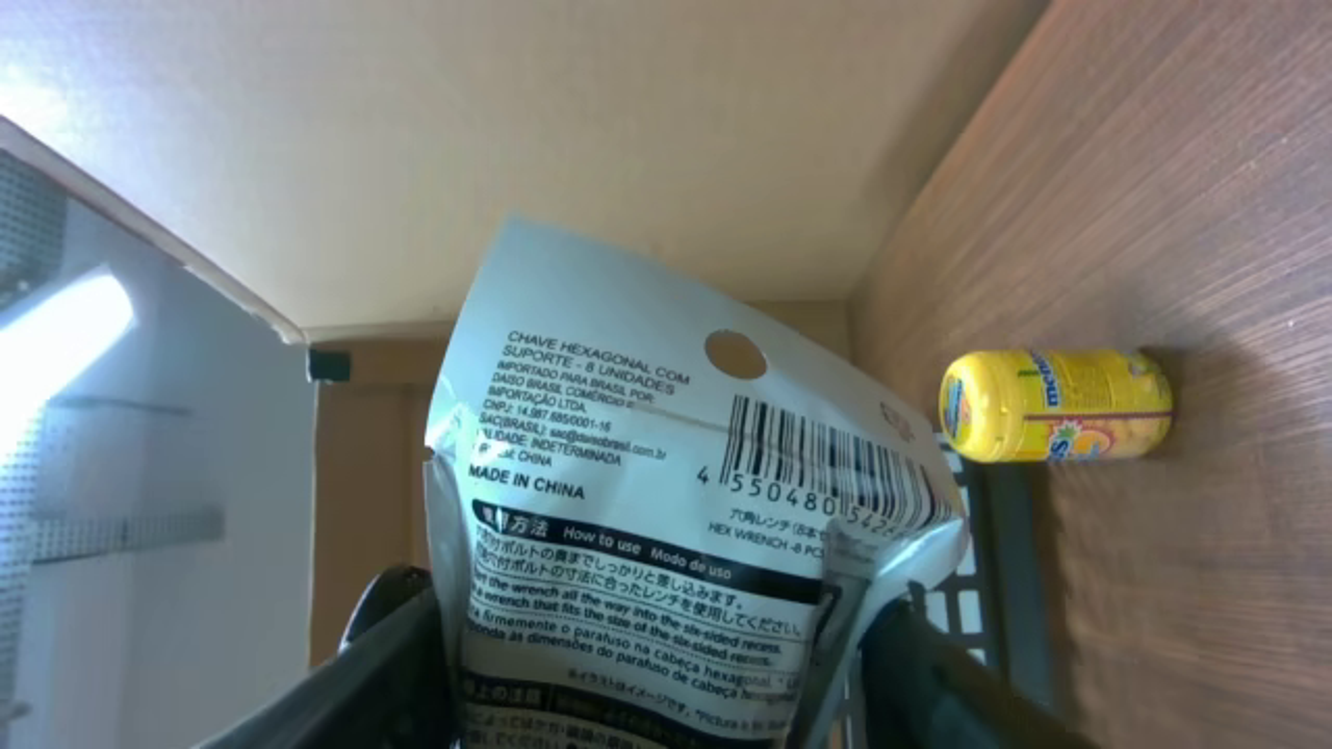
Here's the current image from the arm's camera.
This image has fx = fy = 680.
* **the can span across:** 53 millimeters
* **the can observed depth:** 319 millimeters
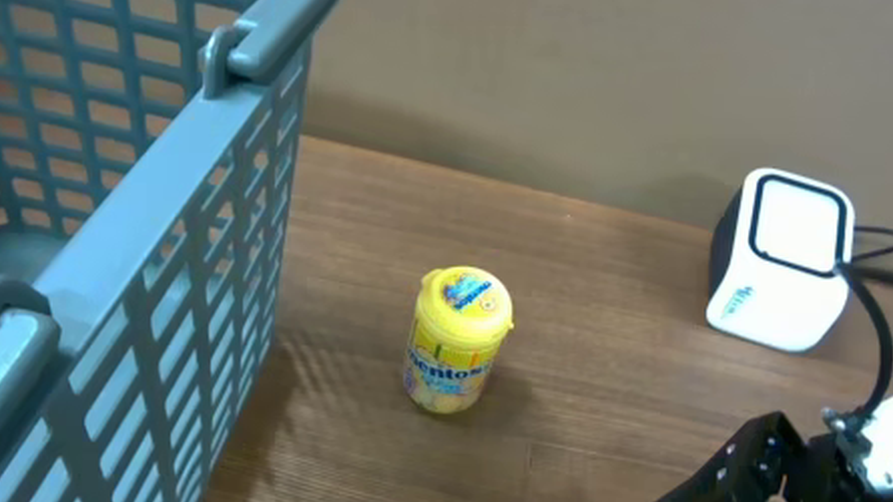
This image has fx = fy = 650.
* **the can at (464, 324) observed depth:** 372 millimeters
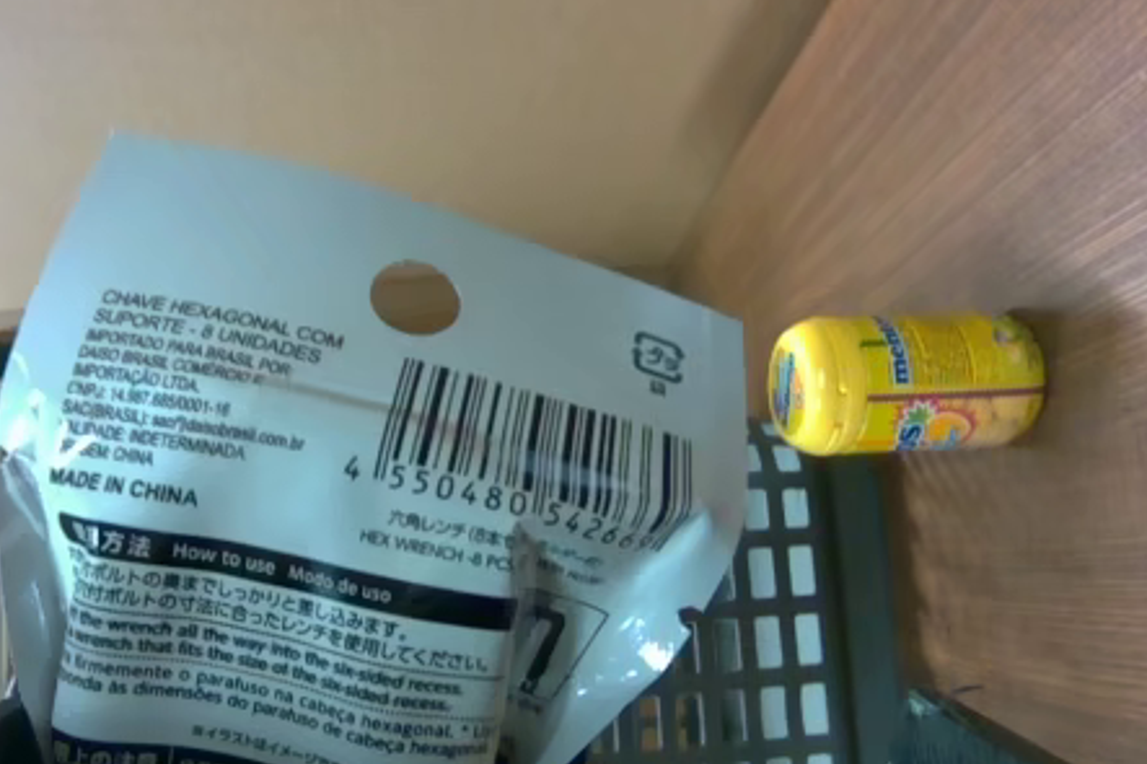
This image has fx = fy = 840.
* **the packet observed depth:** 77 millimeters
